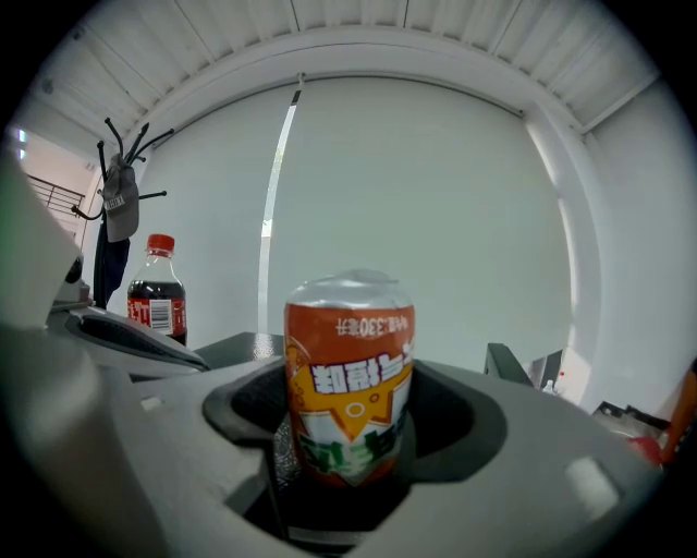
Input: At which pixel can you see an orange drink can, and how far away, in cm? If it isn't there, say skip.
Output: x=349, y=377, 5.3cm
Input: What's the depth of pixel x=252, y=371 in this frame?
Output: 6.1cm.
